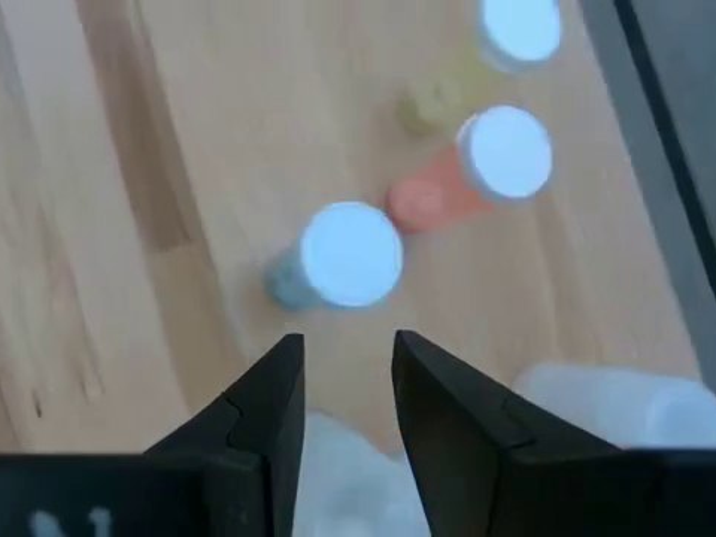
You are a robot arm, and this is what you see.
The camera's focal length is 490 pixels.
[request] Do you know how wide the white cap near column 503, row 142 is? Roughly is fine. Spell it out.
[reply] Twenty-four millimetres.
